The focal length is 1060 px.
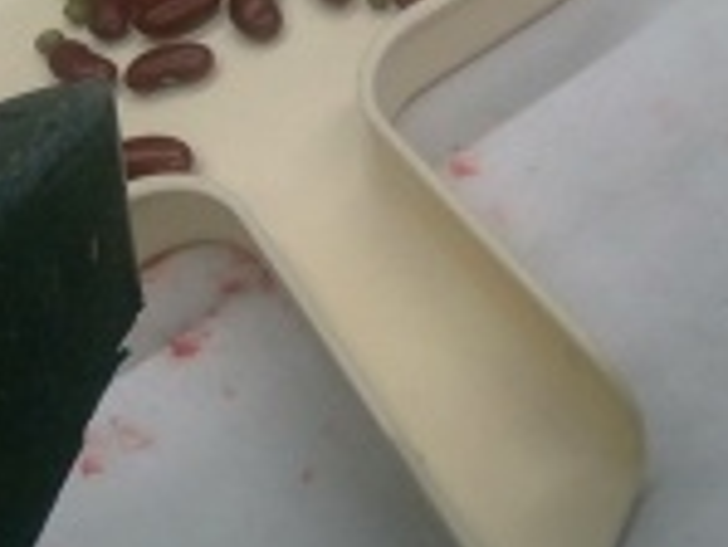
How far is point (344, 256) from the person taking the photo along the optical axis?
0.16 m

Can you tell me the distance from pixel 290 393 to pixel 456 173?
0.141 feet

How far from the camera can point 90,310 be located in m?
0.10

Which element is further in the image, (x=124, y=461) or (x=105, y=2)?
(x=105, y=2)

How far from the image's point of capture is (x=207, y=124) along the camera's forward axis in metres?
0.18

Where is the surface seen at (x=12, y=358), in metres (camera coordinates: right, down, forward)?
(-0.027, 0.006, 0.084)

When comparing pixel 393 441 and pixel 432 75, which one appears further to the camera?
pixel 432 75

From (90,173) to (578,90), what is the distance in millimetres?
95

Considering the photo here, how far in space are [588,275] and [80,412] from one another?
0.08 meters

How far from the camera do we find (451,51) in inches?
6.73

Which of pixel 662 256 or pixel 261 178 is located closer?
pixel 662 256

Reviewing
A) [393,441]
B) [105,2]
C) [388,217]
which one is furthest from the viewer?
[105,2]

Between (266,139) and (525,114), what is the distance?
0.04 metres

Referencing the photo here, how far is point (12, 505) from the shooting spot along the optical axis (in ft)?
0.28

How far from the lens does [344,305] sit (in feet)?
0.53

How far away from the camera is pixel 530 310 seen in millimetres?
152

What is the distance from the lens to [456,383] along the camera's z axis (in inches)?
5.90

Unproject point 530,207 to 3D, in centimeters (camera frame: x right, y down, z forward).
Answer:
(2.6, -1.0, 16.1)

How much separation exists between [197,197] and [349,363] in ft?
0.12

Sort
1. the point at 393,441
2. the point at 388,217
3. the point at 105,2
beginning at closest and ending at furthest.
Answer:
the point at 393,441 < the point at 388,217 < the point at 105,2

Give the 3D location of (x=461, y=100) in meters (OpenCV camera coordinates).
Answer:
(0.016, -0.029, 0.174)

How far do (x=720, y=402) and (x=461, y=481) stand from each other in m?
0.04

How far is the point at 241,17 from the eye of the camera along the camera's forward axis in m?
0.19
